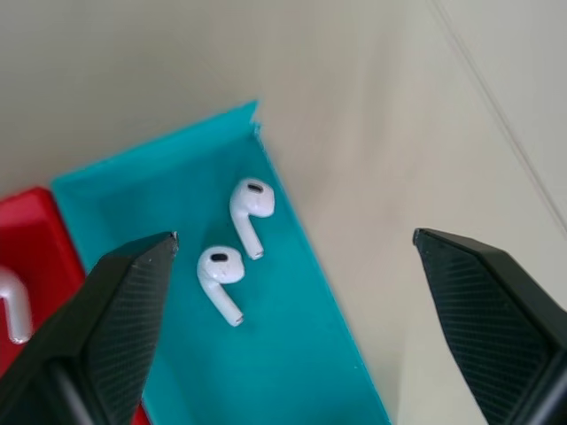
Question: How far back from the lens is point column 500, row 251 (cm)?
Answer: 7.4cm

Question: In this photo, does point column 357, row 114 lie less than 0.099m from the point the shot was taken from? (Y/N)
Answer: N

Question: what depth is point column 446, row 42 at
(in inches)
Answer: 7.1in

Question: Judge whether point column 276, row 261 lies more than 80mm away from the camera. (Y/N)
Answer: Y

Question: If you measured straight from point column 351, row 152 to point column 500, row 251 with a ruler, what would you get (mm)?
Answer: 99mm

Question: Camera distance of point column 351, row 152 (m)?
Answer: 0.165m

